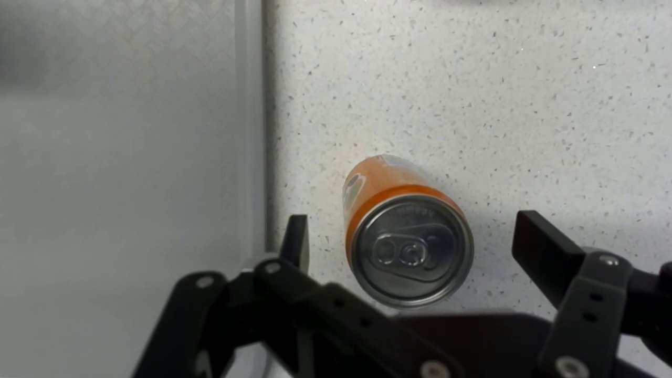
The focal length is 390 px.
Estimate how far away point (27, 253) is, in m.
0.27
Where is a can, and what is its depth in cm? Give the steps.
Pixel: (409, 239)
Edge pixels: (345, 234), (468, 227)
Span in the image = sqrt((468 - 345)^2 + (234 - 227)^2) = 123 px
Actual span ≈ 5.6 cm
Distance = focal length * actual span / span in the image = 390 * 5.6 / 123 = 17.8 cm
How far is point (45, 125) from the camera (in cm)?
25.2
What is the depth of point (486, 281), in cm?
28.8
